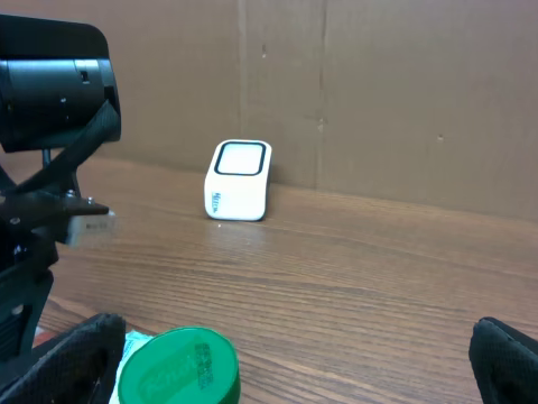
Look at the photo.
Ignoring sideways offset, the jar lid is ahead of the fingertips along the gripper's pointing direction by 0.08 metres.
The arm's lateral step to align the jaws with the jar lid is 0.07 metres left.
